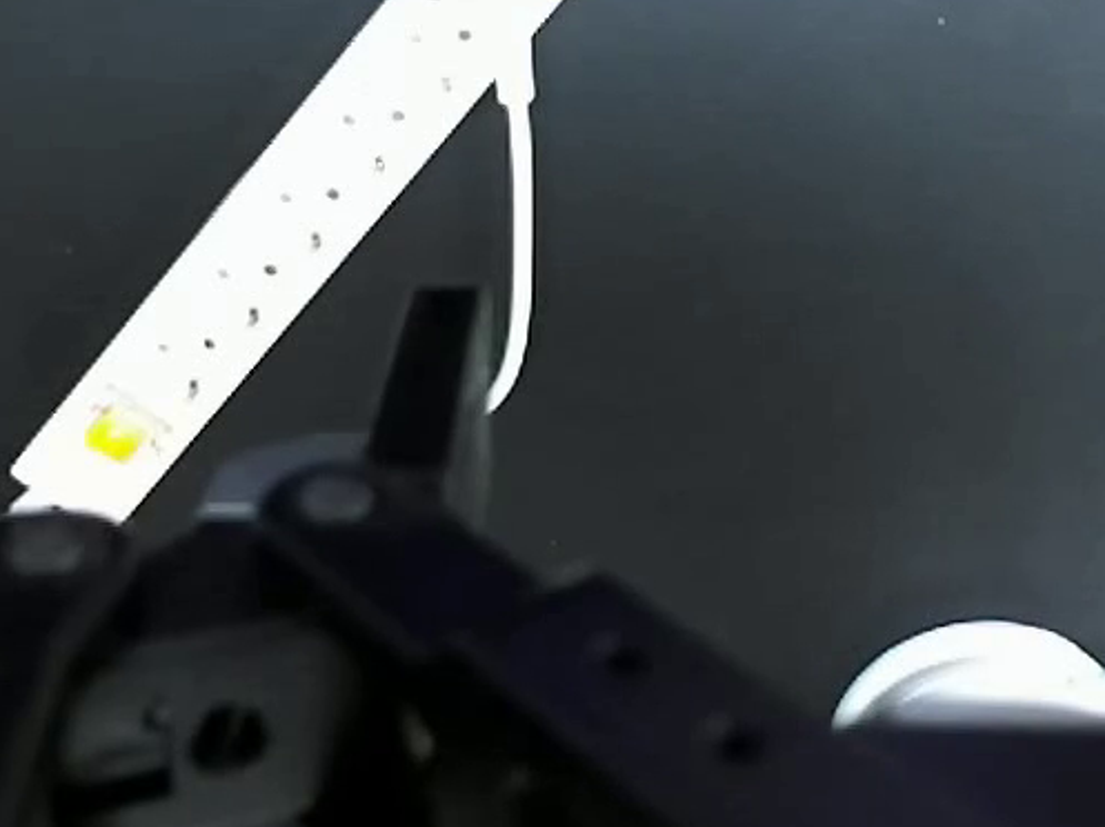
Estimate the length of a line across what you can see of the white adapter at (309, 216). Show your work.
Real size ≈ 5.0 cm
Edges: (250, 168), (350, 249)
Apparent size = sqrt((350 - 250)^2 + (249 - 168)^2) = 129 px
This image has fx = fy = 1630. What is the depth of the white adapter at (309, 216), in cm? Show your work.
Distance from the camera = focal length * real size / apparent size = 1630 * 5.0 / 129 = 63.2 cm
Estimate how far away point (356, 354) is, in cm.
68.5
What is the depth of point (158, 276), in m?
0.676
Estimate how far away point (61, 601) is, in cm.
10.3
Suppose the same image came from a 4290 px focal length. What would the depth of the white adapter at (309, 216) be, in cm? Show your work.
Distance from the camera = focal length * real size / apparent size = 4290 * 5.0 / 129 = 166.3 cm
